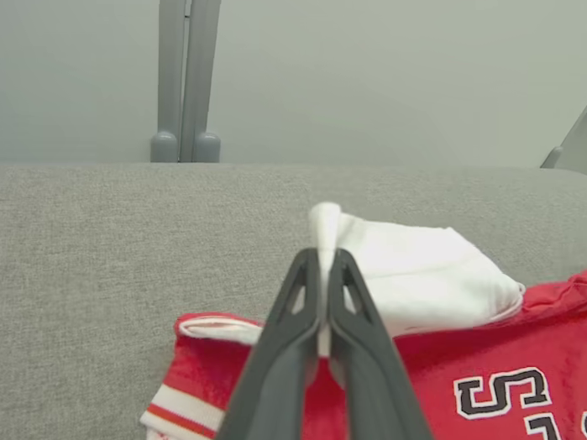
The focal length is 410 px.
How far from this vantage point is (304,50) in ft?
2.111

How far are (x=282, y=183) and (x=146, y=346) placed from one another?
19.5cm

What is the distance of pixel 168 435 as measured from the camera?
159 millimetres

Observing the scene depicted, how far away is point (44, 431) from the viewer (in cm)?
15.9

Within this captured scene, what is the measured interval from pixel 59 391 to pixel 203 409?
0.208 feet

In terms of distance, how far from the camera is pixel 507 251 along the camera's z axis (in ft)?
1.096

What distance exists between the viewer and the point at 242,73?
630mm

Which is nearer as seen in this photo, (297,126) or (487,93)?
(297,126)

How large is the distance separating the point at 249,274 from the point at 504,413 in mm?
160

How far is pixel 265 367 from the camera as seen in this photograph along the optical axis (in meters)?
0.069

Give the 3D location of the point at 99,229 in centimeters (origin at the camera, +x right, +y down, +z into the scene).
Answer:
(-12.0, 0.6, 25.7)

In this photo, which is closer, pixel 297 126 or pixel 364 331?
pixel 364 331

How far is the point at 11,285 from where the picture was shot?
21.0 centimetres

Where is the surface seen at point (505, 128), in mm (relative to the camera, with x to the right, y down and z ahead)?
(497, -215, 940)

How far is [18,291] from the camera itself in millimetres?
207

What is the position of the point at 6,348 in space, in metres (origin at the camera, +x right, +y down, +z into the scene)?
(-0.128, 0.057, 0.182)

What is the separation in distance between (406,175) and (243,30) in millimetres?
336

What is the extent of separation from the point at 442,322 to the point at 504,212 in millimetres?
299

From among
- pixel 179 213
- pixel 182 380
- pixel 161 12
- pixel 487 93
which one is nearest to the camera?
pixel 182 380

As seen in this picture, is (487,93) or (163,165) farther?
(487,93)

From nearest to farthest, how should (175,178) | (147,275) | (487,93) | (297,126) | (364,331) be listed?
(364,331) < (147,275) < (175,178) < (297,126) < (487,93)

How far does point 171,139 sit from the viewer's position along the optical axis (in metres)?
0.650

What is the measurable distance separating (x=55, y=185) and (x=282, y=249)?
0.169 metres
